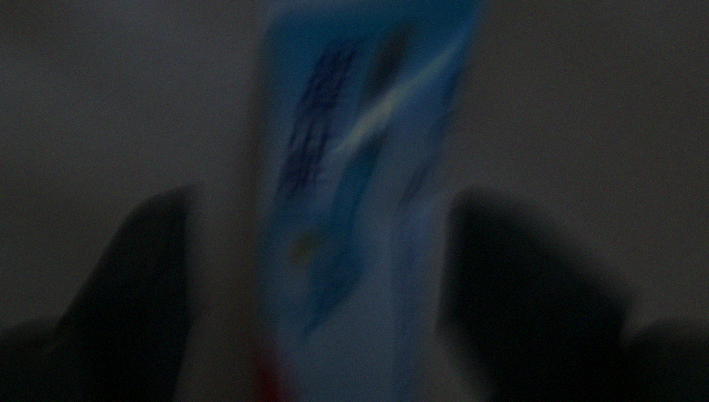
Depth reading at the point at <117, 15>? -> It's roughly 0.152 m from the lens.
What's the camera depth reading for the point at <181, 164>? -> Estimated at 0.157 m.
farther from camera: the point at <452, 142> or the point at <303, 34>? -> The point at <452, 142>, I'd say.
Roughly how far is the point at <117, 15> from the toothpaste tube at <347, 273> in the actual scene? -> My estimate is 0.090 m.
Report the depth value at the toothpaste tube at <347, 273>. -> The depth is 0.141 m.
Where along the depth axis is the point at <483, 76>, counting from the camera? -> It's roughly 0.183 m from the lens.
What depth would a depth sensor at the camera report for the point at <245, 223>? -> About 0.163 m.
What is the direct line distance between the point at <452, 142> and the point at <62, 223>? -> It comes to 0.111 m.
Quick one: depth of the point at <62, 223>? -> 0.148 m or so.
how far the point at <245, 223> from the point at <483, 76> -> roughly 0.082 m
